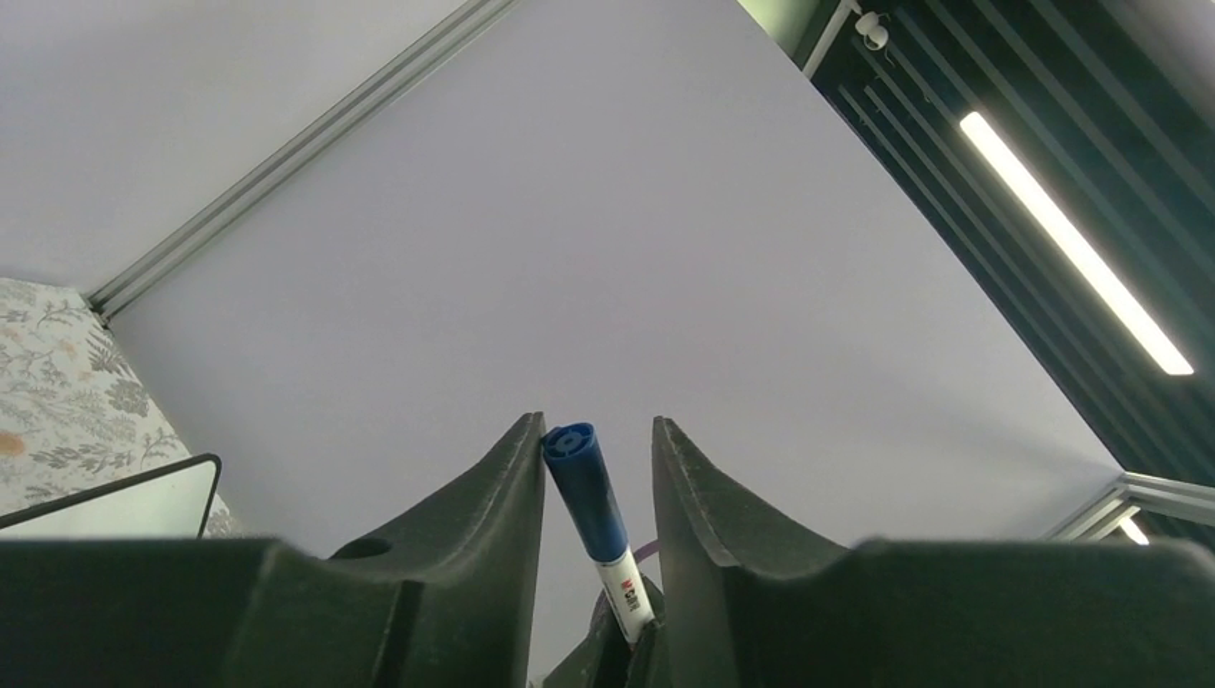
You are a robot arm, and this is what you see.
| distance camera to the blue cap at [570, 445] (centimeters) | 12.9 |
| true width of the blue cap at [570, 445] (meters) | 0.011 |
